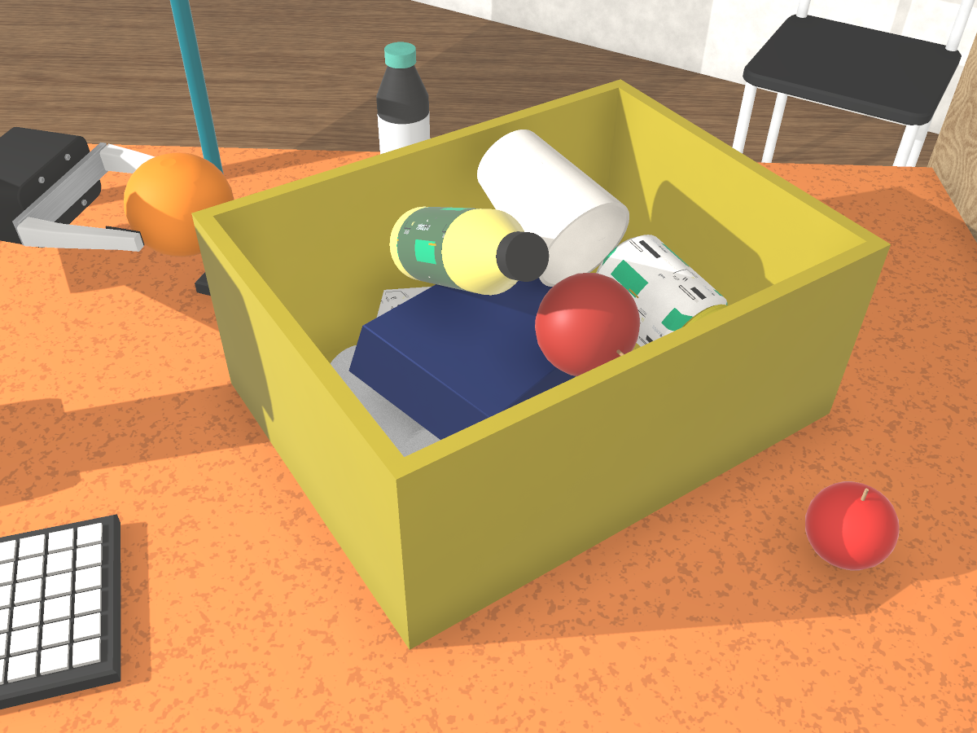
Tell me the distance from the viewpoint to the cup at pixel (x=553, y=203).
a. 0.710m
b. 0.403m
c. 2.207m
d. 1.252m
a.
Now determine: the spot at (x=823, y=91) or the spot at (x=584, y=465), which is farther from the camera?
a. the spot at (x=584, y=465)
b. the spot at (x=823, y=91)
b.
Estimate the true distance between the cup at pixel (x=553, y=203) and the bottle at pixel (x=466, y=248).
a. 0.024m
b. 0.043m
c. 0.075m
d. 0.130m
d.
Give the depth of the bottle at pixel (x=466, y=248) relative to the camera.
a. 0.917m
b. 0.605m
b.
For this image, determine the depth of the spot at (x=72, y=87).
a. 1.931m
b. 8.375m
c. 3.149m
d. 5.135m
c.
depth check: the spot at (x=422, y=23) beyond the spot at (x=868, y=281)?
a. No
b. Yes
b.
For the spot at (x=14, y=265) and the spot at (x=474, y=350), whose distance to the camera is larger?
a. the spot at (x=474, y=350)
b. the spot at (x=14, y=265)
b.
